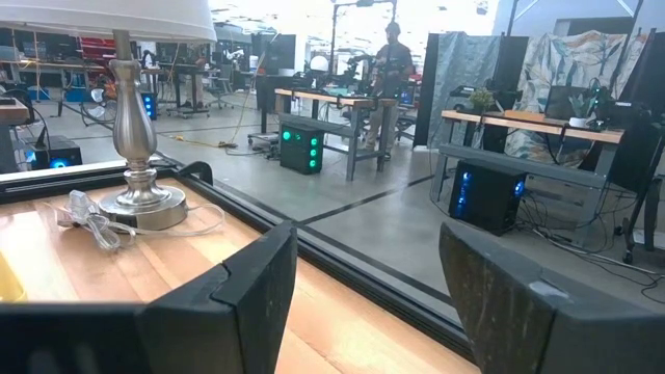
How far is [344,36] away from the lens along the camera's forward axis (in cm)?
429.6

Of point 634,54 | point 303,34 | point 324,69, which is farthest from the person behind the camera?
point 303,34

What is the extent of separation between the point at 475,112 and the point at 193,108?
435.1 cm

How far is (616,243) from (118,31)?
10.920 ft

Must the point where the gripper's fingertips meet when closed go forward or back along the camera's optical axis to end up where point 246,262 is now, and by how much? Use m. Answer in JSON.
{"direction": "back", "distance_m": 0.032}

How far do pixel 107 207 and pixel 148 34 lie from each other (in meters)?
0.265

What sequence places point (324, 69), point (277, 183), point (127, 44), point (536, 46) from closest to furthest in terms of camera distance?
point (127, 44), point (536, 46), point (277, 183), point (324, 69)

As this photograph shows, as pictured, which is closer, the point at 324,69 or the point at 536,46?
the point at 536,46

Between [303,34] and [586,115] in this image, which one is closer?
[586,115]

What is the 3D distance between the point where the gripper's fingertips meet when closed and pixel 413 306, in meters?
0.282

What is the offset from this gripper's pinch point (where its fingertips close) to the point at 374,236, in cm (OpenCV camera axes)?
(28.7, 33.4, 236.3)

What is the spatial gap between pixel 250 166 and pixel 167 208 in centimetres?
352.4

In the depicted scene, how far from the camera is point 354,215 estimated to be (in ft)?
9.270

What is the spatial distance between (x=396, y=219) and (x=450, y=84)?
1998mm

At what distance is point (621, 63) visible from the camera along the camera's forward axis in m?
2.514

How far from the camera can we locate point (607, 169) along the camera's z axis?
2150 mm

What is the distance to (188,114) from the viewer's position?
528.2 centimetres

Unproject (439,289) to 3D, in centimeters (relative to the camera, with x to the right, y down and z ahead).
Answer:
(59.0, 56.8, 188.7)

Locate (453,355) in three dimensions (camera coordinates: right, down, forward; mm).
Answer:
(112, 158, 314)

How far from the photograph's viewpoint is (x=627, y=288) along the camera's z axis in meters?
2.012

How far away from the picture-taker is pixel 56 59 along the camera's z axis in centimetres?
420.9

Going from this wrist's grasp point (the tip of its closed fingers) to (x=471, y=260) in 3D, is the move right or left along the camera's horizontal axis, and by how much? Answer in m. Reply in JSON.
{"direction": "right", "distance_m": 0.022}

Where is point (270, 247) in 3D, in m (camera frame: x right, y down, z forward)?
(-0.016, 0.015, 0.086)

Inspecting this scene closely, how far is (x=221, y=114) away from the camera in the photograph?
5.456m

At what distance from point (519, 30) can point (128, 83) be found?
4.303 m

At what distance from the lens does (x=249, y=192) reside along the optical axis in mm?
3177
